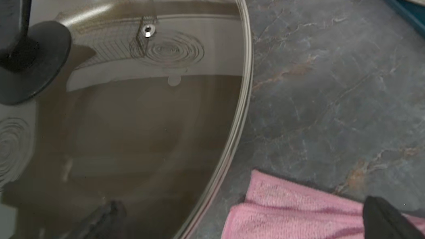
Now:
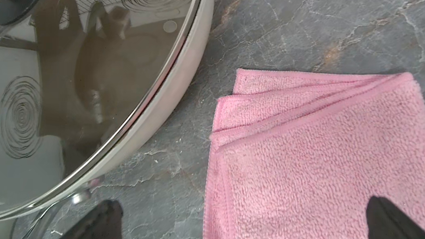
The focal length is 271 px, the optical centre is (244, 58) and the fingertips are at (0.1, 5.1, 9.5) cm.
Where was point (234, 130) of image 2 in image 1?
out of view
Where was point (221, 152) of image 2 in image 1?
out of view
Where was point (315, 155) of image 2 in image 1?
out of view
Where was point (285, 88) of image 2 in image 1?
[306, 211]
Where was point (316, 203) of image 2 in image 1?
out of view
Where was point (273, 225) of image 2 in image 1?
out of view
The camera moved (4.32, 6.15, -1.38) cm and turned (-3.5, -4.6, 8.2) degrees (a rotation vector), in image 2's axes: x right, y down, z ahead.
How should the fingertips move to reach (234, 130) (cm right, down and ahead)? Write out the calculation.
Match in image 1: out of view, so can't triangulate
Depth by eye ≈ 21.4 cm
Right of the camera ≈ -0.9 cm
Down from the camera ≈ 5.3 cm
Offset = (right, down, depth) - fingertips = (-0.9, 5.3, 21.4) - (0.1, 5.1, 9.5) = (-1.0, 0.2, 11.9) cm
If I closed now, would that point be between the fingertips? no
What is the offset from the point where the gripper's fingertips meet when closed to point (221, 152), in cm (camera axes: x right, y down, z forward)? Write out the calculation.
Match in image 1: out of view, so can't triangulate
Depth by eye ≈ 20.6 cm
Right of the camera ≈ -1.8 cm
Down from the camera ≈ 6.7 cm
Offset = (right, down, depth) - fingertips = (-1.8, 6.7, 20.6) - (0.1, 5.1, 9.5) = (-1.9, 1.6, 11.1) cm
If I closed now, would that point be between the fingertips? no
